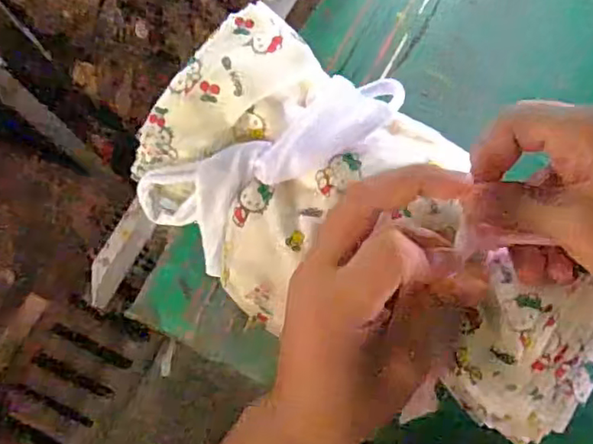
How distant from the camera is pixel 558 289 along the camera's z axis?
0.292 m

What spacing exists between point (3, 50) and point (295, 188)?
80.7cm

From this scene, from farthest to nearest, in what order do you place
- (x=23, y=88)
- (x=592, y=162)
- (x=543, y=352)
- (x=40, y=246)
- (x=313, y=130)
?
1. (x=40, y=246)
2. (x=23, y=88)
3. (x=313, y=130)
4. (x=543, y=352)
5. (x=592, y=162)

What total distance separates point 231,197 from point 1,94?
2.691 ft

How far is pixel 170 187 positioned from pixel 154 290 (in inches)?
13.05

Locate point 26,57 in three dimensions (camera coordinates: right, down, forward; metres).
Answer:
(-0.415, -0.257, 1.024)

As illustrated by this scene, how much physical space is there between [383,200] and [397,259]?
1.16 inches

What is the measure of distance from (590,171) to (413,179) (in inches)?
3.29

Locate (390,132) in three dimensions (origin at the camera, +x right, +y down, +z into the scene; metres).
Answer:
(0.054, -0.052, 0.346)

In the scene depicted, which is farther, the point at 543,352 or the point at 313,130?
the point at 313,130

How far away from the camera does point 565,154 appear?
273 millimetres

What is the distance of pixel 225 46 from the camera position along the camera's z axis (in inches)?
14.32

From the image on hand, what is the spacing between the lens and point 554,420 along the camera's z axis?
31.9 centimetres

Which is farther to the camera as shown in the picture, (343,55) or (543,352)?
(343,55)

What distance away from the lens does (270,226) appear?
13.63 inches

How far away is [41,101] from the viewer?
1098mm

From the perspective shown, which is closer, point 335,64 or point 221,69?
point 221,69

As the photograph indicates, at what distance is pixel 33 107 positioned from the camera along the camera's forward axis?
109.9cm

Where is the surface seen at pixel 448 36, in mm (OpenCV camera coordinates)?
(181, -221, 704)

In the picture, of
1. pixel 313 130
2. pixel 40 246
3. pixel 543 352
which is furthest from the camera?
pixel 40 246

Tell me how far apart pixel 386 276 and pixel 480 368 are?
0.089m

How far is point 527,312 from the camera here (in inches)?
11.48

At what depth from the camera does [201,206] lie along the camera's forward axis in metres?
0.368
